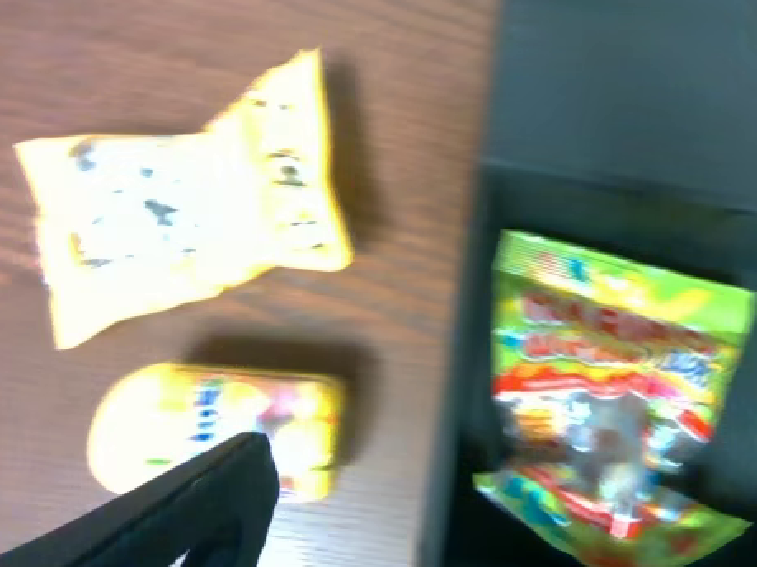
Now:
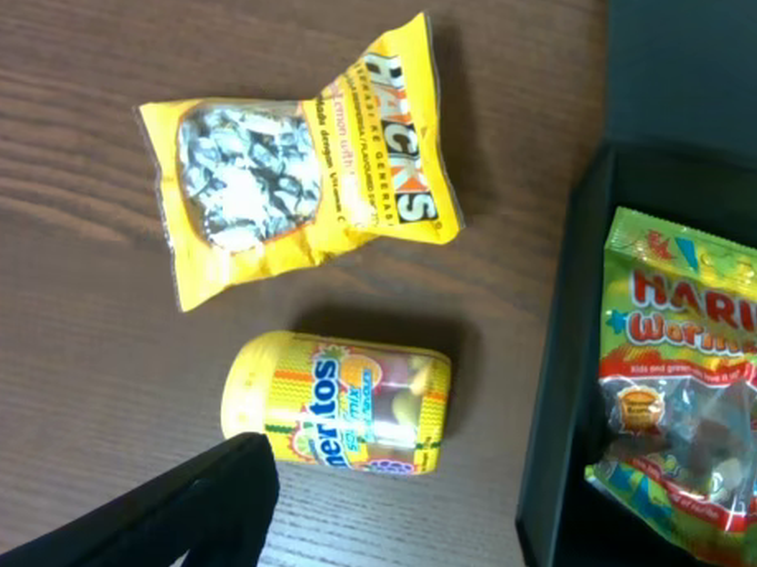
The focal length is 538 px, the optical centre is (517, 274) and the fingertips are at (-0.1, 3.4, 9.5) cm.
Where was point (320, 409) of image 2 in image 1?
[201, 439]
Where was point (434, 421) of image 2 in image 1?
[325, 445]
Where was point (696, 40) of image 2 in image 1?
[575, 71]
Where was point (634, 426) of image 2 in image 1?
[532, 440]
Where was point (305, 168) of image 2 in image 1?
[196, 201]
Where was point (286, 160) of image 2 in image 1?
[176, 194]
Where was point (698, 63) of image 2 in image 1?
[574, 92]
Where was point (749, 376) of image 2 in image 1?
[638, 386]
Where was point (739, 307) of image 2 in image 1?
[626, 320]
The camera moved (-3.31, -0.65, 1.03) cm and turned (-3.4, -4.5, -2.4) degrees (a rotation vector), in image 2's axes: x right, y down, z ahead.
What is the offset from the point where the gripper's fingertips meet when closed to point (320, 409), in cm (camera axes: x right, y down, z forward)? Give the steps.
Same point in image 1: (201, 439)
Lens distortion: small
With the camera's turn undone = (201, 439) rotated by (3.4, 4.5, 2.4) degrees = (254, 387)
Shift in x = 254 - 320 = -66 px
Pixels from centre = 254 - 517 = -263 px
Depth = (focal length · move right - pixels from centre · move ahead) / shift = (538 · (-3.31) - (-263) · 1.03) / (-66) = (-1780.78 - (-270.89)) / (-66) = -1509.89 / (-66) = 22.9 cm
Right of the camera = (x - centre x) · depth / focal length = (320 - 517) · 22.9 / 538 = -8.4 cm
Down from the camera = (y - centre y) · depth / focal length = (409 - 274) · 22.9 / 538 = 5.7 cm
Offset = (right, down, depth) - fingertips = (-8.4, 5.7, 22.9) - (-0.1, 3.4, 9.5) = (-8.3, 2.3, 13.4) cm
If I closed now, would that point be between the fingertips? no
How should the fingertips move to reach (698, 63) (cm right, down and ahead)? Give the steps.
Same point in image 1: (574, 92)
Lens distortion: small
With the camera's turn undone = (574, 92) rotated by (3.4, 4.5, 2.4) degrees = (628, 57)
Shift in x = 628 - 698 = -70 px
Pixels from centre = 628 - 517 = 111 px
Depth = (focal length · move right - pixels from centre · move ahead) / shift = (538 · (-3.31) - 111 · 1.03) / (-70) = (-1780.78 - 114.33) / (-70) = -1895.11 / (-70) = 27.1 cm
Right of the camera = (x - centre x) · depth / focal length = (698 - 517) · 27.1 / 538 = 9.1 cm
Down from the camera = (y - centre y) · depth / focal length = (63 - 274) · 27.1 / 538 = -10.6 cm
Offset = (right, down, depth) - fingertips = (9.1, -10.6, 27.1) - (-0.1, 3.4, 9.5) = (9.2, -14.0, 17.6) cm
If I closed now, would that point be between the fingertips? no
